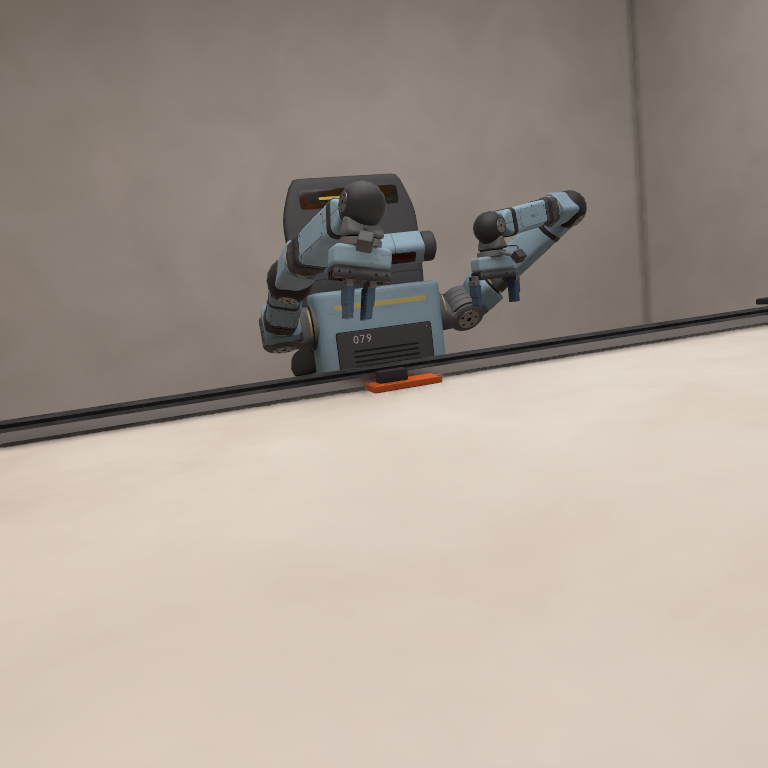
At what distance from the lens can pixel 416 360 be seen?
44.21 inches

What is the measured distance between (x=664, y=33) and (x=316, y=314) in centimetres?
232.0

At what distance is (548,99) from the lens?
2.880 metres

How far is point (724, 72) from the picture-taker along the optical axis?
2515mm

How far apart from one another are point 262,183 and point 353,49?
707 mm

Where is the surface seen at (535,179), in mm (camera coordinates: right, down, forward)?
(730, -985, 2904)

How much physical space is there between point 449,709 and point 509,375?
806mm

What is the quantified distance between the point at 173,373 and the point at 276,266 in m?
1.399

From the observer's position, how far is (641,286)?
10.307 feet

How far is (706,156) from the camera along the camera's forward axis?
2.664 m

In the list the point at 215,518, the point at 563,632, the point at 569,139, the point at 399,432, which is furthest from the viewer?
the point at 569,139

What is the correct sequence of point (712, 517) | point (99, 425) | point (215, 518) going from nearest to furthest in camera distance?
point (712, 517), point (215, 518), point (99, 425)

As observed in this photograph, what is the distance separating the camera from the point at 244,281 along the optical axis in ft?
8.415

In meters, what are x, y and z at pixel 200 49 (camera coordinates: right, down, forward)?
(-0.737, -1.343, 2.421)

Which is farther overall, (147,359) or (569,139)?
(569,139)

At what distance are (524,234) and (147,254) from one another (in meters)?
1.535

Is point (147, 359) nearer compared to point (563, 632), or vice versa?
point (563, 632)

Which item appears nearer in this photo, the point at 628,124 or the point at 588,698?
the point at 588,698

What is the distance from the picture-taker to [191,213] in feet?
8.124

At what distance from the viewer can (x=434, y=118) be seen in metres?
2.729

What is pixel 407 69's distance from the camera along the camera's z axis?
2670mm

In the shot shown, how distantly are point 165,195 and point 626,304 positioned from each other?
2276mm

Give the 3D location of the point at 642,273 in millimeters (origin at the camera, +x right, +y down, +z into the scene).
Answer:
(1344, -574, 3135)
